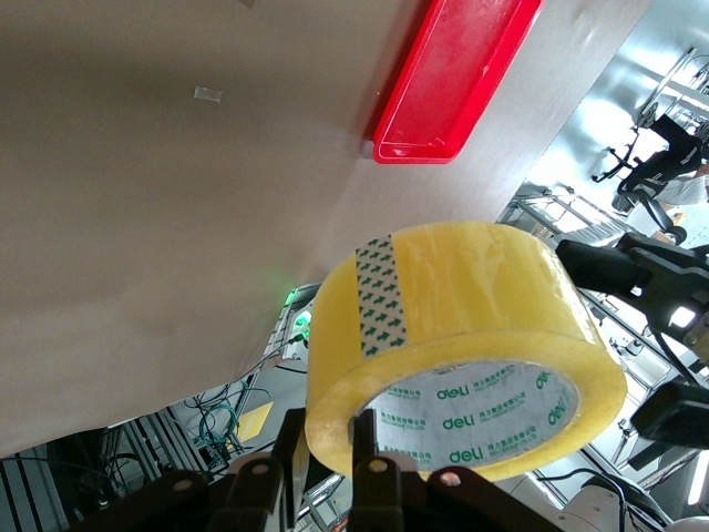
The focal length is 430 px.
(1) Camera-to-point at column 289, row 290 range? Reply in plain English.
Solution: 86.8 centimeters or so.
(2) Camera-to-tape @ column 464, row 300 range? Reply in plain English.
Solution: 11.9 centimeters or so.
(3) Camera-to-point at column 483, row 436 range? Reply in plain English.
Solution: 18.3 centimeters or so.
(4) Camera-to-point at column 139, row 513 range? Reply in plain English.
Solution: 9.8 centimeters or so.
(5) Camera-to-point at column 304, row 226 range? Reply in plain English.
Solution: 75.5 centimeters or so.
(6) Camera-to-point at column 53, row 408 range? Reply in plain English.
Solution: 65.0 centimeters or so.
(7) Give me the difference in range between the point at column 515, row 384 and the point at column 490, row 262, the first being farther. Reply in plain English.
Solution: Depth difference is 5.3 centimeters.
